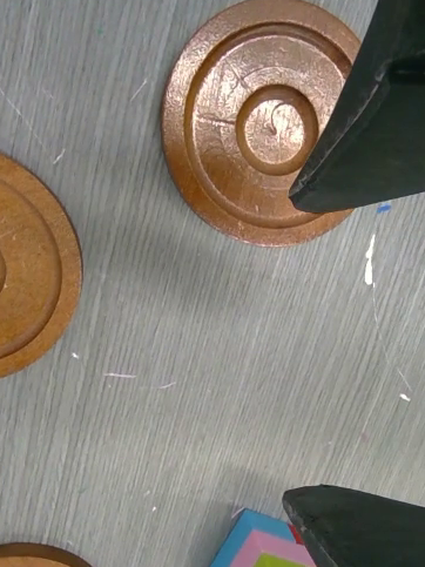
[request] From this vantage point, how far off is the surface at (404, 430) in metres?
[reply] 0.306 metres
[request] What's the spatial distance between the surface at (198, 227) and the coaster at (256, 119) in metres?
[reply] 0.058 metres
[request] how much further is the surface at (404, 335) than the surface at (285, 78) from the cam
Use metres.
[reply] 0.045 metres
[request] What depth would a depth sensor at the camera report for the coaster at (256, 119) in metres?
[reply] 0.249 metres
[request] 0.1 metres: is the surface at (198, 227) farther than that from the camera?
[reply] Yes
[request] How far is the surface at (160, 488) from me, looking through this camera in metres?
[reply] 0.283 metres
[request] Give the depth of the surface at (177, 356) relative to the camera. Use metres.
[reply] 0.270 metres
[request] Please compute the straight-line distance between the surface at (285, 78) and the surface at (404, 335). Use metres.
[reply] 0.155 metres
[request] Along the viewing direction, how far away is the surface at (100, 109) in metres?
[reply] 0.242 metres
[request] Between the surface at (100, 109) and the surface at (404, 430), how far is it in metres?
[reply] 0.250 metres
